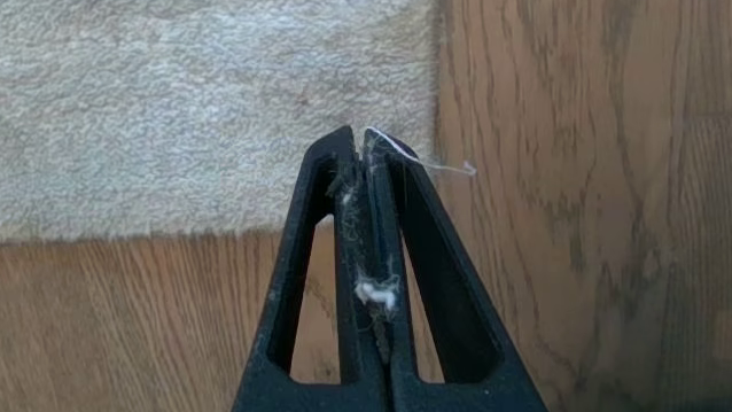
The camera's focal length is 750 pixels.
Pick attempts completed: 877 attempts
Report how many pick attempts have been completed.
877 pick attempts have been completed.

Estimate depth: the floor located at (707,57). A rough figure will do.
44 cm

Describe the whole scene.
A black two-fingered gripper points into the view from the bottom edge, with its fingertips close together and bits of lint and thread caught between them. Beneath it is a brown wood-grain floor, and a pale, fuzzy rug or blanket covers the upper left.

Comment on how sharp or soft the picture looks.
The picture looks somewhat soft, with little crisp fine detail.

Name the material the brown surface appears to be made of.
Wood, or a wood-look material

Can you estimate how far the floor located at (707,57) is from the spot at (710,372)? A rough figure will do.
23 cm

